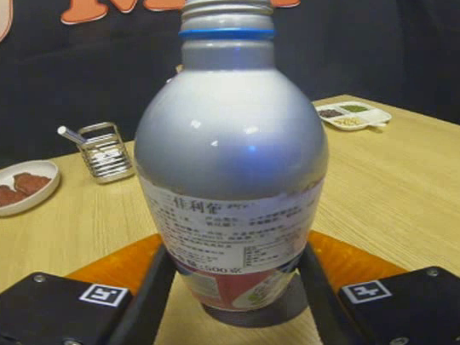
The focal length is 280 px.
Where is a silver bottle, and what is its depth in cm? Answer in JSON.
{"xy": [232, 147], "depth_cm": 7.1}
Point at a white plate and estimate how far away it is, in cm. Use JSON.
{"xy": [43, 169], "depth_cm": 43.4}
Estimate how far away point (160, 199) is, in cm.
8.4
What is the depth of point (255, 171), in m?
0.072
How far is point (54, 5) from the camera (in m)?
0.425
